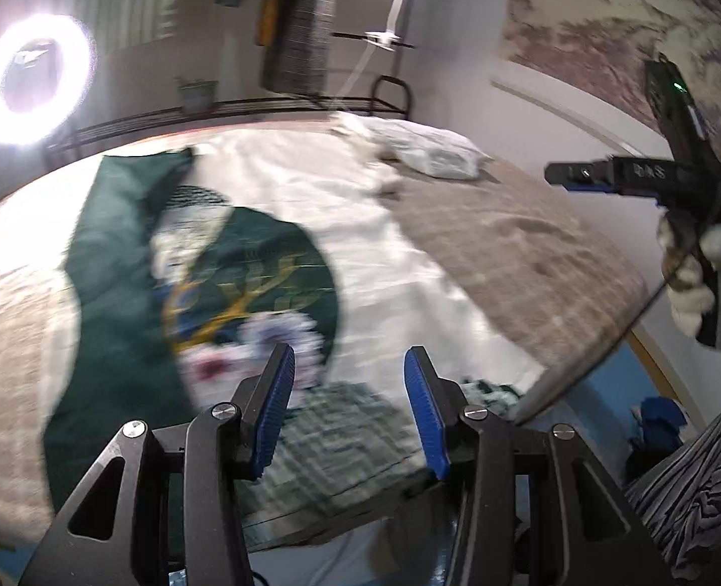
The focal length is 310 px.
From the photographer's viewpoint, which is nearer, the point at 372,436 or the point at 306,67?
the point at 372,436

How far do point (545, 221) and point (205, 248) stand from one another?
0.470 metres

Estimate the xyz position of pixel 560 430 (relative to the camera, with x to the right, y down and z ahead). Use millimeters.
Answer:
(57, 39, 67)

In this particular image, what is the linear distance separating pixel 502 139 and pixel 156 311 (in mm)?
1384

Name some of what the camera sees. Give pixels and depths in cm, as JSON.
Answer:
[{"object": "bed", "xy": [522, 259], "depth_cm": 32.3}, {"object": "white shirt", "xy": [386, 259], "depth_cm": 27.8}]

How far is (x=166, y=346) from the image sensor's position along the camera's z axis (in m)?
0.180

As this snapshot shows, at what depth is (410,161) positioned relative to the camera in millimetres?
440

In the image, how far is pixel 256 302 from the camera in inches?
8.73

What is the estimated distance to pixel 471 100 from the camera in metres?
1.184

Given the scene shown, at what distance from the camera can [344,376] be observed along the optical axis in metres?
0.193

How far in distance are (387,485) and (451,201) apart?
35.8cm

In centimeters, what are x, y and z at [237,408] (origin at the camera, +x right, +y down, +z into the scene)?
(-3.3, 3.2, 7.5)

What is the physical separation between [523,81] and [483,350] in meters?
1.248

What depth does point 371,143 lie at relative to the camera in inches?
17.40

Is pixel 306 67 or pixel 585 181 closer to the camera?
pixel 585 181

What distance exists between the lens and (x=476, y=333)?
226 mm

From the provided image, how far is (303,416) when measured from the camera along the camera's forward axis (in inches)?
6.65
